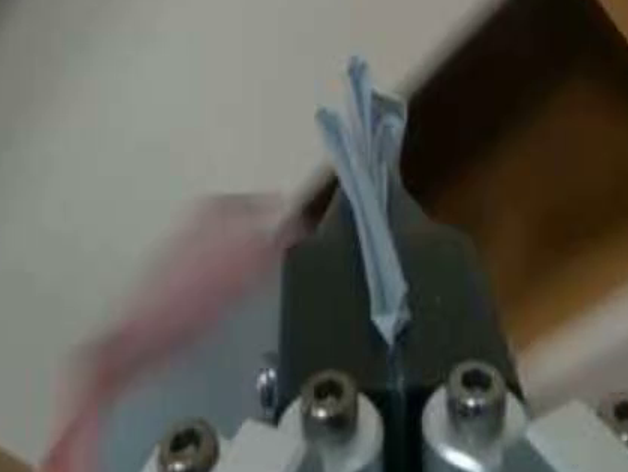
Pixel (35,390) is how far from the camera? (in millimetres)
431 mm

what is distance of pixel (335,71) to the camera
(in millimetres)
306 mm

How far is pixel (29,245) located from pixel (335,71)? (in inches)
6.6 in

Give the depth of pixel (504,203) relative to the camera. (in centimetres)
54.5 cm

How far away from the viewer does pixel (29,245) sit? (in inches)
14.2 in

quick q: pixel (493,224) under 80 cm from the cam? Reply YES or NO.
YES

